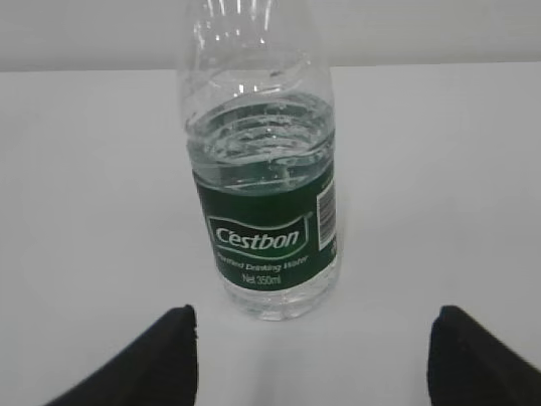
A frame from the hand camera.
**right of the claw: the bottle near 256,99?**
no

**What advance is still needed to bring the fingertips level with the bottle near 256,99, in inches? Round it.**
about 3 inches

